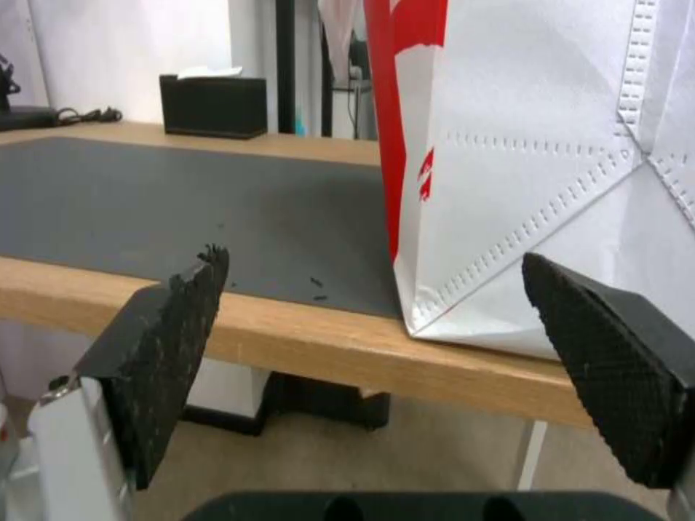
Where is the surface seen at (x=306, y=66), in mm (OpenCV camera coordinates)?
(-155, -560, 1360)

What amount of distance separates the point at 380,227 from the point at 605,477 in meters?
1.212

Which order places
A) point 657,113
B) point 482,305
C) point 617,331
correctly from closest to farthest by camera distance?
point 617,331 → point 657,113 → point 482,305

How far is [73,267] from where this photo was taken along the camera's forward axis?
32.2cm

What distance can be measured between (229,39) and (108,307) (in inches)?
29.20

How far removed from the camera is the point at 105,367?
0.075 meters

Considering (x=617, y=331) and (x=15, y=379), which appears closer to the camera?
(x=617, y=331)

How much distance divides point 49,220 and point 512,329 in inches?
19.00

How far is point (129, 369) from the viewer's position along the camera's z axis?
7.5 centimetres

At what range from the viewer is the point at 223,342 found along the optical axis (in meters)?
0.269

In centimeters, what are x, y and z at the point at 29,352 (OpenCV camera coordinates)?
(-112.7, 24.5, 125.2)

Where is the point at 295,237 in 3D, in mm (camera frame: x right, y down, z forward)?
(-56, -19, 384)

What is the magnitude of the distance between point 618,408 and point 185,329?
0.367 ft

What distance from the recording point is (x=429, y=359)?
0.791 ft

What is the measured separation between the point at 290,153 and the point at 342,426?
0.828 meters

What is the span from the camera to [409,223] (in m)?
0.240

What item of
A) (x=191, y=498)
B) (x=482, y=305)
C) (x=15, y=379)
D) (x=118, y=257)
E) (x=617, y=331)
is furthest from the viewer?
(x=15, y=379)

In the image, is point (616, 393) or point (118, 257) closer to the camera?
point (616, 393)

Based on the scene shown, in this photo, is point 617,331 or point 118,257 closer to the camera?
point 617,331

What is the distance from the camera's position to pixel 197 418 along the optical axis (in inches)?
48.68

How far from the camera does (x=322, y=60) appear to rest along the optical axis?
59.14 inches

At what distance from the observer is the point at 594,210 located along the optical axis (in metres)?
0.200

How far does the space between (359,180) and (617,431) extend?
500 millimetres
